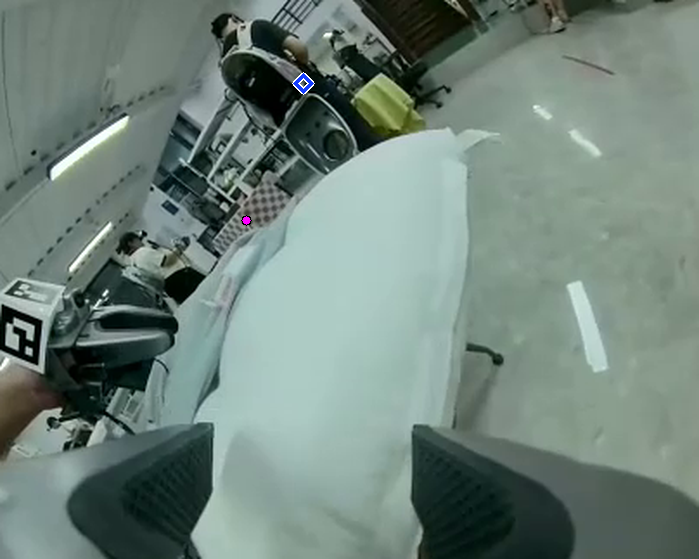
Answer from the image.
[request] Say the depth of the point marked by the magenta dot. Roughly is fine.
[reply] 8 feet
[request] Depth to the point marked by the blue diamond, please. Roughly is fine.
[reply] 4 feet
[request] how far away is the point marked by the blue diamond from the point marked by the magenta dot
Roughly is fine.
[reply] 5 feet
